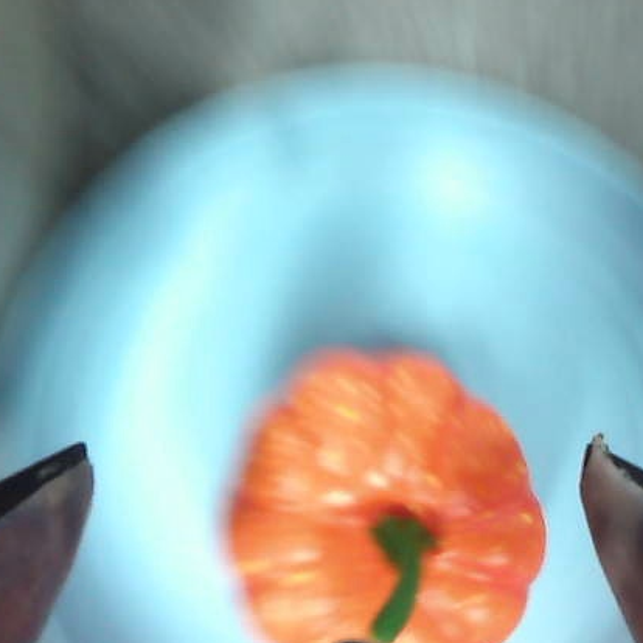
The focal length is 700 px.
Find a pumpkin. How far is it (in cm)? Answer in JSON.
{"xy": [376, 502], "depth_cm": 15.0}
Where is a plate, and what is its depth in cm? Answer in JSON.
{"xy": [376, 222], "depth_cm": 21.4}
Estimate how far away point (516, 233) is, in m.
0.209
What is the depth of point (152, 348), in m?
0.210
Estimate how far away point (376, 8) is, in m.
0.226
